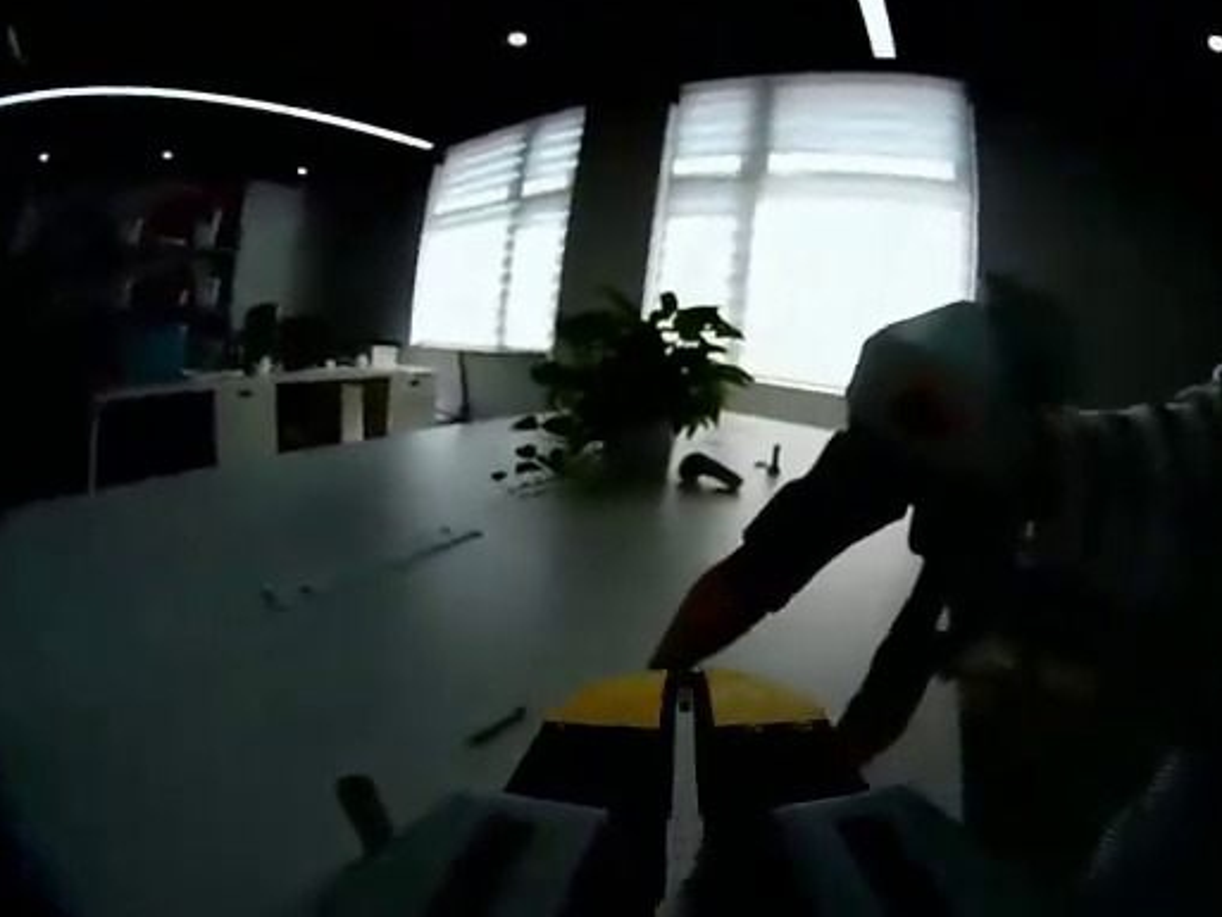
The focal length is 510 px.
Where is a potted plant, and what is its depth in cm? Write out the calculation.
Location: (632, 379)
Opposite edges: (632, 303), (632, 470)
Span in the image = 470 - 303 = 167 px
Real span ≈ 31.8 cm
Distance from the camera = focal length · real span / span in the image = 510 · 31.8 / 167 = 97.1 cm
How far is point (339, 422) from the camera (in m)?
3.175
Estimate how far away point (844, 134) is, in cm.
219.4
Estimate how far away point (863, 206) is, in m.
2.213
